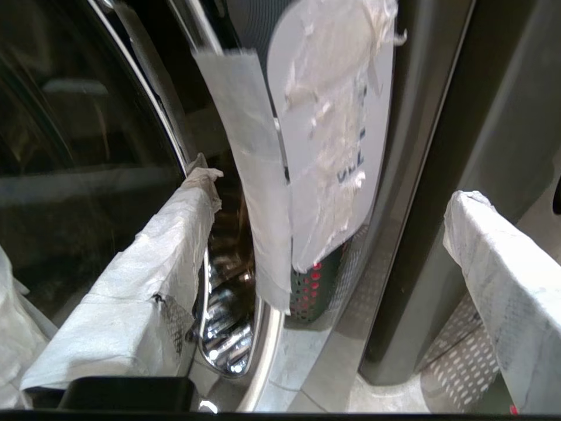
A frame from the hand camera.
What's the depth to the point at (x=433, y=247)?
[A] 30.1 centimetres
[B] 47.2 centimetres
A
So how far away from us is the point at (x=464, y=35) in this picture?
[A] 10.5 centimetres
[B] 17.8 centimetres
B
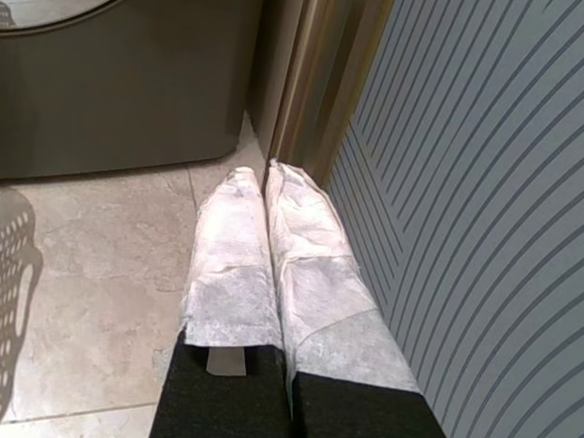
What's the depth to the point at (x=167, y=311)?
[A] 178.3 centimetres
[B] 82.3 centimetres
B
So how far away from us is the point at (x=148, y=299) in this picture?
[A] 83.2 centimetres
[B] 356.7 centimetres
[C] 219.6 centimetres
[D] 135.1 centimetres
A
